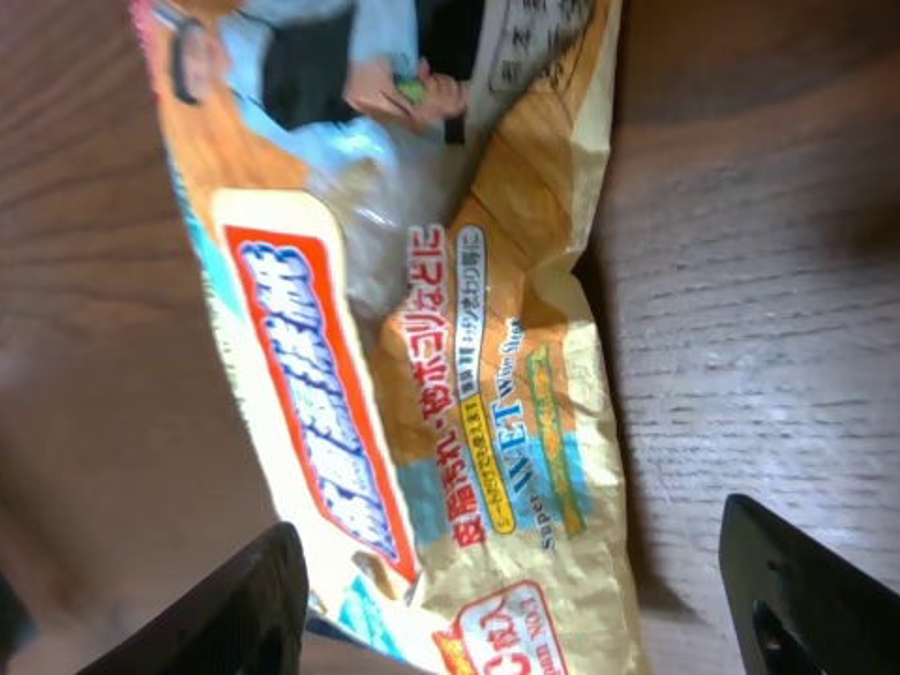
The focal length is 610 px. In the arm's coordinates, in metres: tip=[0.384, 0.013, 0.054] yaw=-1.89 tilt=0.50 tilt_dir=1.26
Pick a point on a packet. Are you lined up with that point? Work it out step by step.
Packet: pixel (387, 124)
Where the gripper would land: (611, 396)
Error right in the image ≈ -0.031 m
Error up in the image ≈ 0.061 m
Image right, in the arm's axes = (cos(yaw), sin(yaw)) = (cos(-1.89), sin(-1.89)) = (-0.314, -0.949)
Image up, in the arm's axes = (-sin(yaw), cos(yaw)) = (0.949, -0.314)
Move = error right × image right + error up × image up = -0.031 × (-0.314, -0.949) + 0.061 × (0.949, -0.314) = (0.068, 0.010) m
Goal = tip + move = (0.384, 0.013) + (0.068, 0.010) = (0.452, 0.023) m
Length of the move = √(0.068² + 0.010²) = 0.069 m
Lined up (within 0.02 m)? 0.069 ≥ 0.02, so no
